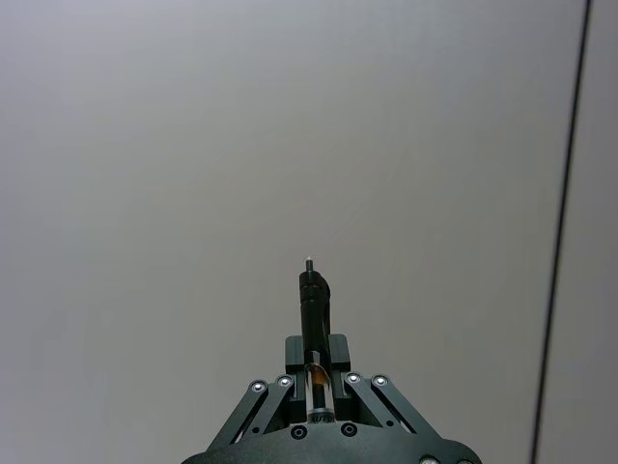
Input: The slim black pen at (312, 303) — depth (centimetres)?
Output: about 16.1 cm
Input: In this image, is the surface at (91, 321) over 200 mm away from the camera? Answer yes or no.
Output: yes
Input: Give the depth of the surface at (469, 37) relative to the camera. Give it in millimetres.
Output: about 285 mm
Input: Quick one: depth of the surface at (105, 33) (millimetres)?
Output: about 406 mm
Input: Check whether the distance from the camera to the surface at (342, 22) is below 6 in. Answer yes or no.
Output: no
